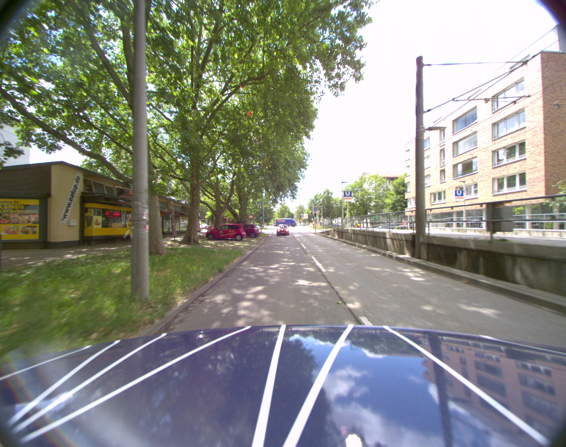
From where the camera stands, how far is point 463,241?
5902 mm

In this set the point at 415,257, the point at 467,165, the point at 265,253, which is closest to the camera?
the point at 415,257

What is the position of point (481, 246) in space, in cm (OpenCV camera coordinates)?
(471, 50, 473)

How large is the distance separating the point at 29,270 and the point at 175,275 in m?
4.65

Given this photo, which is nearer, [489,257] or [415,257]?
[489,257]

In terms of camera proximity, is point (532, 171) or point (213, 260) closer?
point (213, 260)

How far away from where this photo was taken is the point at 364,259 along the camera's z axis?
8.67m

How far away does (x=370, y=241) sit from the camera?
36.1 ft

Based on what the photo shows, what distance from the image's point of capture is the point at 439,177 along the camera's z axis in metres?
27.0

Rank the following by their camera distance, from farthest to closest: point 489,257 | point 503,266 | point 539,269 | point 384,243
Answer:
point 384,243 → point 489,257 → point 503,266 → point 539,269

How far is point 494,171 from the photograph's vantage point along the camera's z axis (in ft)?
65.3

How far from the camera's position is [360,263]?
781cm

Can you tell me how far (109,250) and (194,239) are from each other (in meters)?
4.31

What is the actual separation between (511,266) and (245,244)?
1397cm

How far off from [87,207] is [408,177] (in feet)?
132

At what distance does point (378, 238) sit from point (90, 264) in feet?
39.0

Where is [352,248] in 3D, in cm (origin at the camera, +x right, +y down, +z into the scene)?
(412, 139, 1194)

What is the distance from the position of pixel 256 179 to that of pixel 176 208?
1185 centimetres

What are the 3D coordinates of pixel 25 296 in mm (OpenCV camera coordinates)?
(-4772, 1298, 3660)

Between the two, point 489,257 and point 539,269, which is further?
point 489,257

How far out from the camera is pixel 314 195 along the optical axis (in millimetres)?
75354

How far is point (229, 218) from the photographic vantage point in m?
51.9

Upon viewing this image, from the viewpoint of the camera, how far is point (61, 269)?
595 centimetres
